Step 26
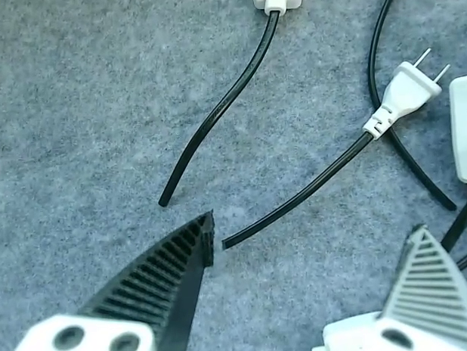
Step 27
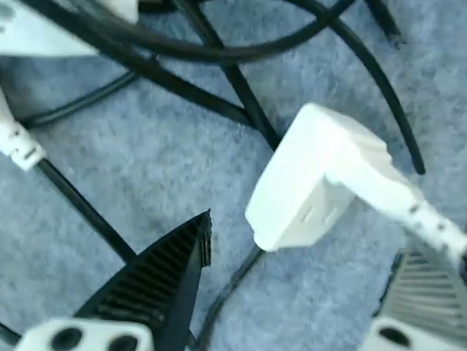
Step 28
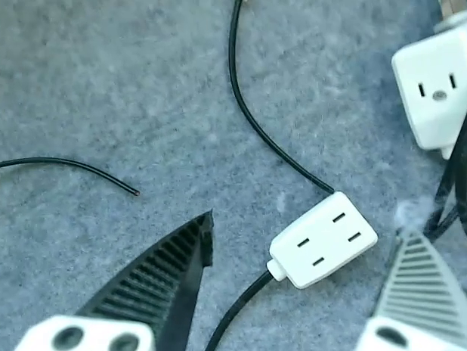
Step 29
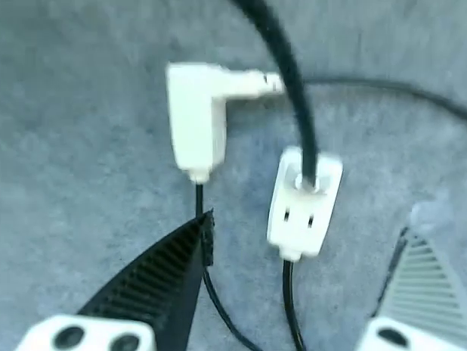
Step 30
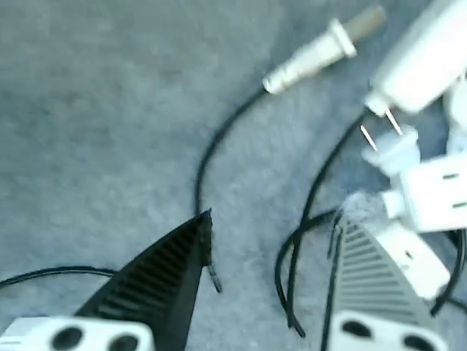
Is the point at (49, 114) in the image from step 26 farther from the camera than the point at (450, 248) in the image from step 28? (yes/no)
yes

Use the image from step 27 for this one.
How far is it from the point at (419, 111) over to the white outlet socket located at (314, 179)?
5.7 cm

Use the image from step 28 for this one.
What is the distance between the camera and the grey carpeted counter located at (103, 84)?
20.9 cm

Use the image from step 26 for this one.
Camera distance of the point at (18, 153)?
23.0 cm

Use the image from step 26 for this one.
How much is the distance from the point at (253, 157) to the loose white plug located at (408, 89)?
8.9 cm

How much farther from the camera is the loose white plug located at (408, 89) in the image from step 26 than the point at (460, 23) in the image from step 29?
2.8 cm

